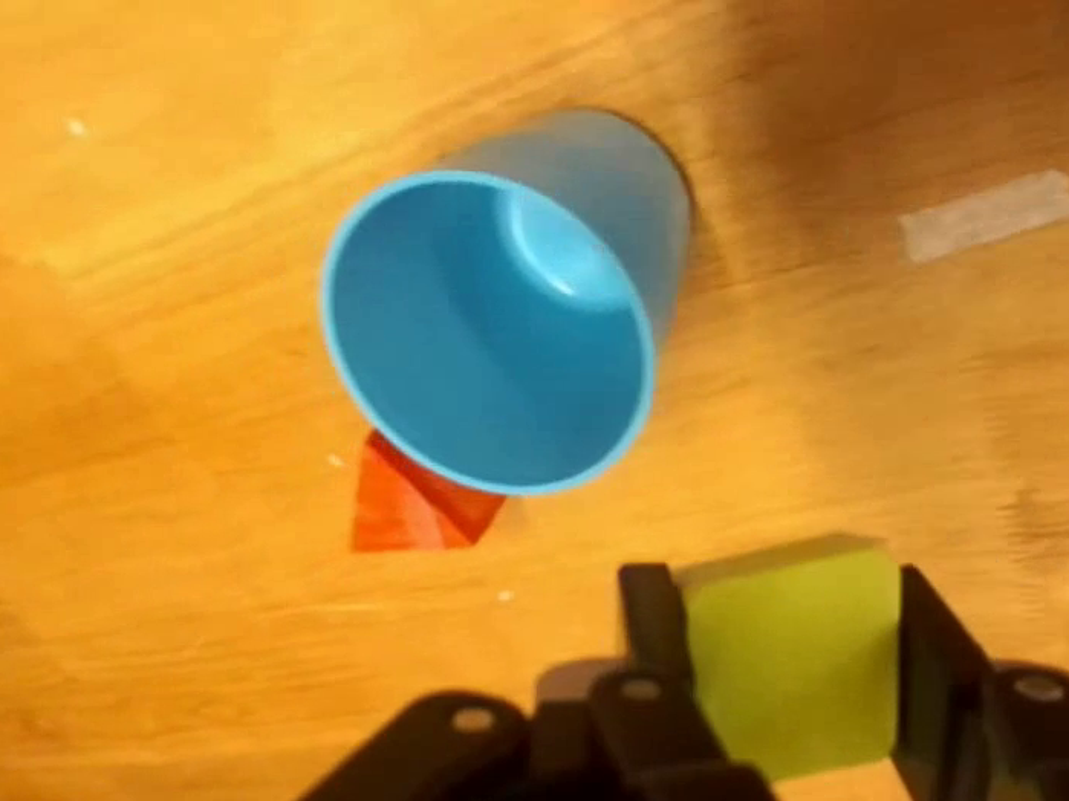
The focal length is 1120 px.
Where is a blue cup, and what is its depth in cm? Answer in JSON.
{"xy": [500, 277], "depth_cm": 30.9}
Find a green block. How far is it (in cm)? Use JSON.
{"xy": [794, 609], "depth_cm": 15.1}
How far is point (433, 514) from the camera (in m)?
0.339
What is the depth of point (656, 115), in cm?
29.0
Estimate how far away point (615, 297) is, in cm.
31.1
